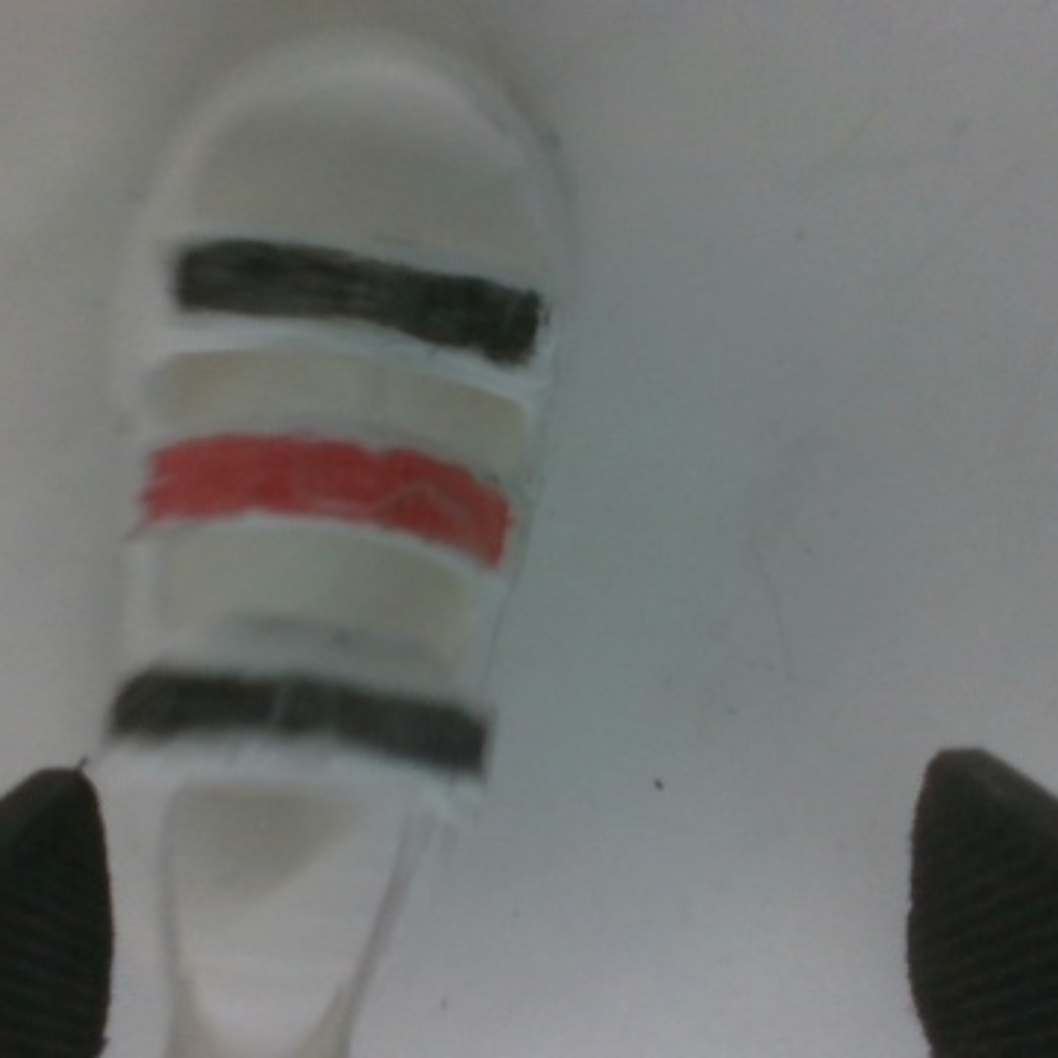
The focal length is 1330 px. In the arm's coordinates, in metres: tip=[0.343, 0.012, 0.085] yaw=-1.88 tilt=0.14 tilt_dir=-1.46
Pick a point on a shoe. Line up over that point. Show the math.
Shoe: at (333, 504)
Spot straight below the gripper: (455, 699)
Offset right in the image ≈ -0.012 m
Offset up in the image ≈ 0.025 m
Image right, in the arm's axes = (cos(yaw), sin(yaw)) = (cos(-1.88), sin(-1.88)) = (-0.304, -0.953)
Image up, in the arm's axes = (-sin(yaw), cos(yaw)) = (0.953, -0.304)
Move = offset right × image right + offset up × image up = -0.012 × (-0.304, -0.953) + 0.025 × (0.953, -0.304) = (0.027, 0.004) m
Goal = tip + move = (0.343, 0.012) + (0.027, 0.004) = (0.370, 0.016) m
Distance to move = √(0.027² + 0.004²) = 0.027 m
Lined up before the move (within 0.02 m)? 0.027 ≥ 0.02, so no
